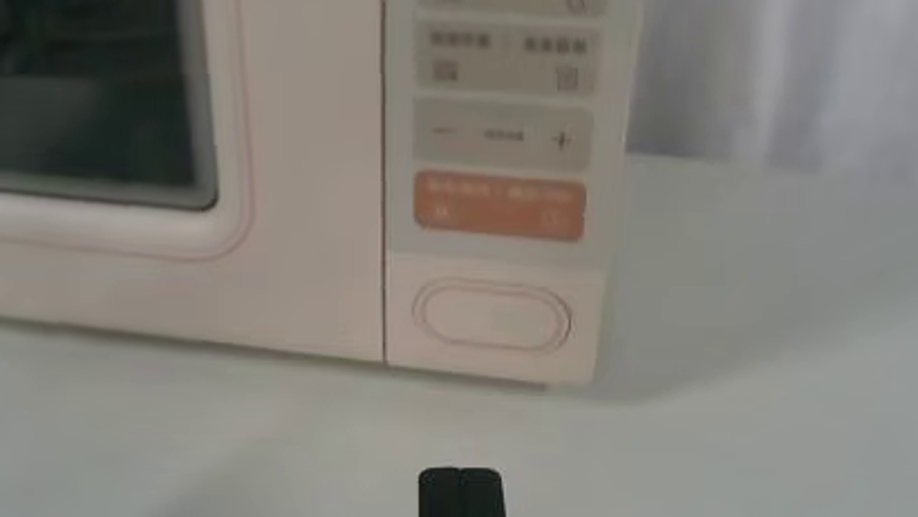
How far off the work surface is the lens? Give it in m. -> 0.236 meters.
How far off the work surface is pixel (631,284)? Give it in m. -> 0.000 meters.
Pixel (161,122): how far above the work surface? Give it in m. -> 0.106 meters.
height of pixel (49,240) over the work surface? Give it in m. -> 0.054 meters.
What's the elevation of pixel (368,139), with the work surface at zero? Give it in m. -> 0.110 meters.
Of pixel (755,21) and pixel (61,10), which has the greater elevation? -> Pixel (61,10).
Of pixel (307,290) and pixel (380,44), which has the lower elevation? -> Pixel (307,290).
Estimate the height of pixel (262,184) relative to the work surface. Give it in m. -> 0.088 meters.
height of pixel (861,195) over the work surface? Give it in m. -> 0.000 meters.
